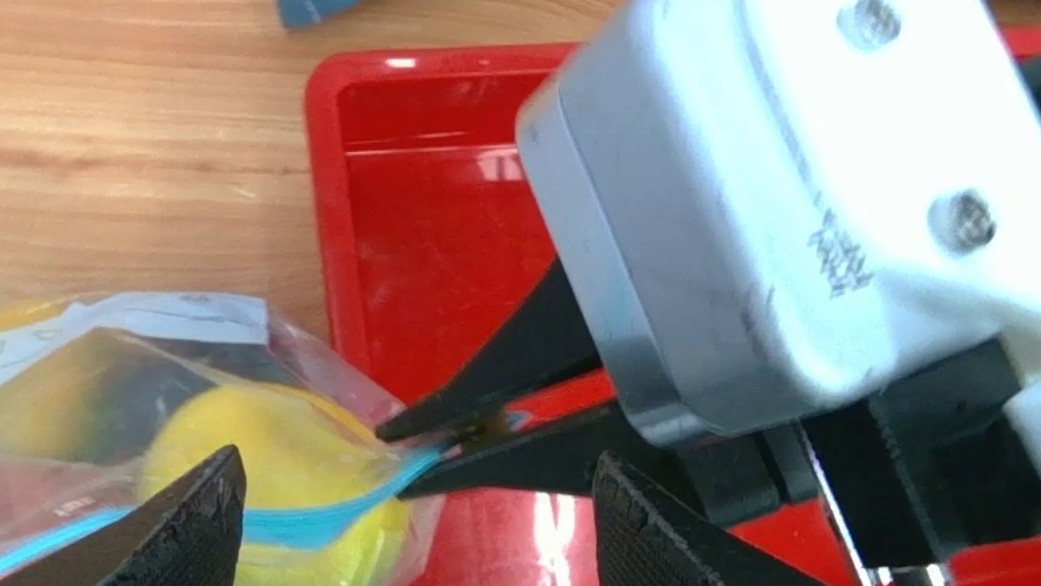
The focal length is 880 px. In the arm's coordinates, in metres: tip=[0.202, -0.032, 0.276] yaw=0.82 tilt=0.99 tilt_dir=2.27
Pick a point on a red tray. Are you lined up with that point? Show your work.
Red tray: at (441, 227)
Going straight down, the gripper lands at: (320, 458)
Offset right in the picture ~ 0.056 m
Offset up in the picture ~ 0.113 m
Picture right, in the arm's axes = (cos(yaw), sin(yaw)) = (cos(0.82), sin(0.82)) = (0.682, 0.731)
Picture up, in the arm's axes = (-sin(yaw), cos(yaw)) = (-0.731, 0.682)
Move = offset right * picture right + offset up * picture up = 0.056 * (0.682, 0.731) + 0.113 * (-0.731, 0.682) = (-0.044, 0.118) m
Target = tip + move = (0.202, -0.032) + (-0.044, 0.118) = (0.158, 0.086) m
Length of the move = sqrt((-0.044)**2 + 0.118**2) = 0.126 m
Lined up (within 0.02 m)? 0.126 >= 0.02, so no
